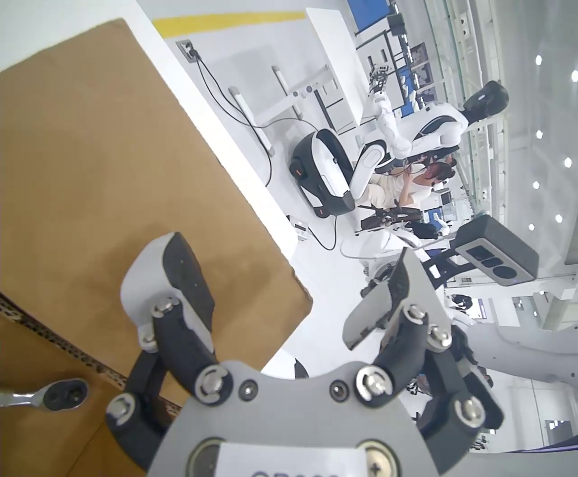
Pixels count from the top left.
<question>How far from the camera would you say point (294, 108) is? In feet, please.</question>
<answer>Point (294, 108) sits about 6.4ft away.</answer>
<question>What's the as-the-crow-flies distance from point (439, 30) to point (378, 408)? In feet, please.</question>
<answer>Around 22.3ft.</answer>
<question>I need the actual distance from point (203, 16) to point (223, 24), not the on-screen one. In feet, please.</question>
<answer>Around 0.6ft, point to point.</answer>
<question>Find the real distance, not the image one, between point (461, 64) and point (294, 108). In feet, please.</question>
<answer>Around 16.8ft, point to point.</answer>
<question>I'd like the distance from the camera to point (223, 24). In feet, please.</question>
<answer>4.6ft from the camera.</answer>
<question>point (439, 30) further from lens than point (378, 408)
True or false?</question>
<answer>true</answer>
